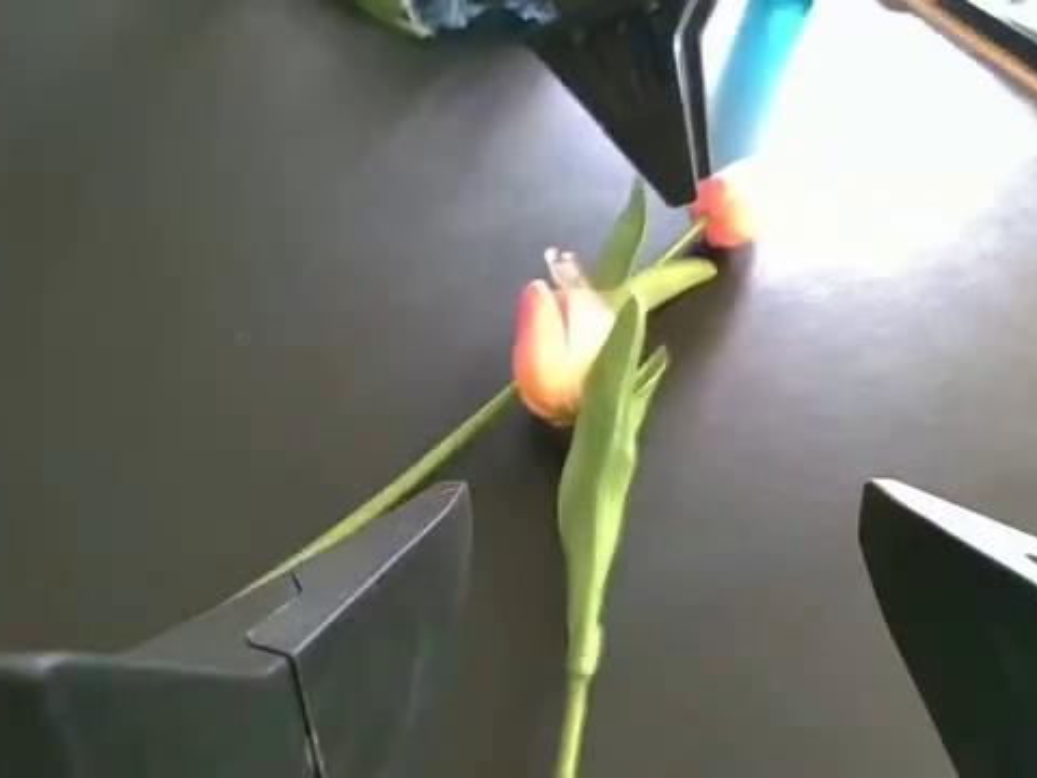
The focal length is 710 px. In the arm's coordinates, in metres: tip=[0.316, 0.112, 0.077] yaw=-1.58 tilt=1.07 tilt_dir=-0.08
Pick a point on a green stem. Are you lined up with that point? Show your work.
Green stem: pixel (575, 720)
Going straight down, the gripper lands at: (605, 708)
Error right in the picture ≈ -0.008 m
Error up in the picture ≈ -0.004 m
Picture right, in the arm's axes = (cos(yaw), sin(yaw)) = (cos(-1.58), sin(-1.58)) = (-0.009, -1.000)
Picture up, in the arm's axes = (-sin(yaw), cos(yaw)) = (1.000, -0.009)
Move = error right × picture right + error up × picture up = -0.008 × (-0.009, -1.000) + (-0.004) × (1.000, -0.009) = (-0.004, 0.008) m
Target = tip + move = (0.316, 0.112) + (-0.004, 0.008) = (0.312, 0.120) m
Distance to move = √((-0.004)² + 0.008²) = 0.009 m
Lined up (within 0.02 m)? 0.009 < 0.02, so yes
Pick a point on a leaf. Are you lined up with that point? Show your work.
Leaf: pixel (608, 273)
Going straight down, the gripper lands at: (605, 708)
Error right in the picture ≈ -0.001 m
Error up in the picture ≈ 0.157 m
Picture right, in the arm's axes = (cos(yaw), sin(yaw)) = (cos(-1.58), sin(-1.58)) = (-0.009, -1.000)
Picture up, in the arm's axes = (-sin(yaw), cos(yaw)) = (1.000, -0.009)
Move = error right × picture right + error up × picture up = -0.001 × (-0.009, -1.000) + 0.157 × (1.000, -0.009) = (0.157, 0.000) m
Target = tip + move = (0.316, 0.112) + (0.157, 0.000) = (0.473, 0.112) m
Distance to move = √(0.157² + 0.000²) = 0.157 m
Lined up (within 0.02 m)? 0.157 ≥ 0.02, so no
